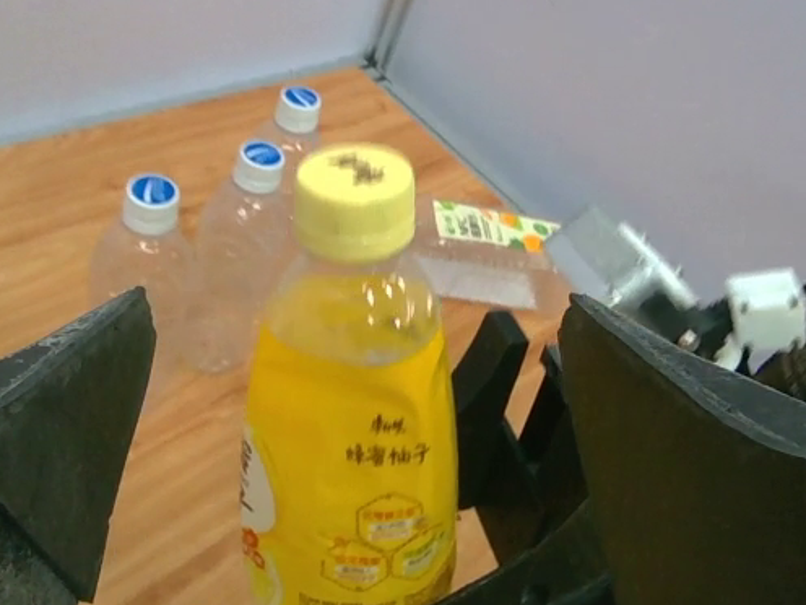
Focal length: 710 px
Which lies at a smaller distance from the gripper's fingertips, the yellow bottle seen at (348,448) or the yellow cap seen at (353,191)?
=> The yellow cap
can you tell me if the yellow bottle seen at (348,448) is down or up from the white cap seen at (151,191) in the picture?
=> Down
Based on the image, should the gripper go left or right to approach the white cap seen at (151,191)?
=> Left
Is 42 cm forward too far, in the sense that the gripper's fingertips would go past the white cap seen at (151,191)?
=> Yes
